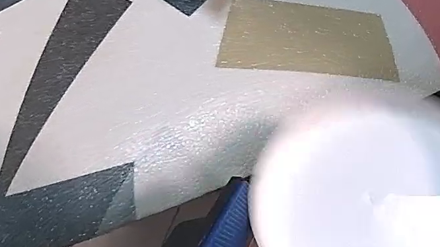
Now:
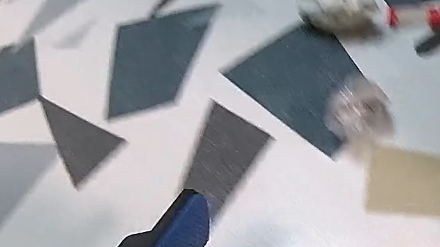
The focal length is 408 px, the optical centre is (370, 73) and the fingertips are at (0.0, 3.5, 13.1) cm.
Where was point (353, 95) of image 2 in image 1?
out of view
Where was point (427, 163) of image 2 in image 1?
[296, 13]
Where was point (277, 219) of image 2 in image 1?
[122, 85]
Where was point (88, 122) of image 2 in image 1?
out of view
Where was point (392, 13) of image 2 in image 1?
out of view
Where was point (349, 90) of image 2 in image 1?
out of view
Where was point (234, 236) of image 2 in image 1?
[77, 107]
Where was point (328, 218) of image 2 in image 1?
[175, 78]
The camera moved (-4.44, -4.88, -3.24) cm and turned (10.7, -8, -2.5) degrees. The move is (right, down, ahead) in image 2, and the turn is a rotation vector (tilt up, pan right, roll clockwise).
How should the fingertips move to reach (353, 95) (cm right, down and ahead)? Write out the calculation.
Match in image 1: out of view, so can't triangulate
Depth by eye: about 25.3 cm
Right of the camera = (x - centre x) * depth / focal length = (353 - 370) * 25.3 / 408 = -1.1 cm
Down from the camera = (y - centre y) * depth / focal length = (95 - 73) * 25.3 / 408 = 1.4 cm
From the fingertips = (right, down, depth) - fingertips = (-1.1, 1.4, 25.3) - (0.0, 3.5, 13.1) = (-1.1, -2.1, 12.2) cm
Between the fingers? no
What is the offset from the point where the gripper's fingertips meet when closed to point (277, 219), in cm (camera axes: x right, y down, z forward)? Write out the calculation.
Match in image 1: (122, 85)
Lens distortion: too large to triangulate
Depth by eye: about 21.8 cm
Right of the camera: about -5.3 cm
Down from the camera: about 8.4 cm
From the fingertips = (right, down, depth) - fingertips = (-5.3, 8.4, 21.8) - (0.0, 3.5, 13.1) = (-5.3, 4.9, 8.7) cm
Between the fingers? no
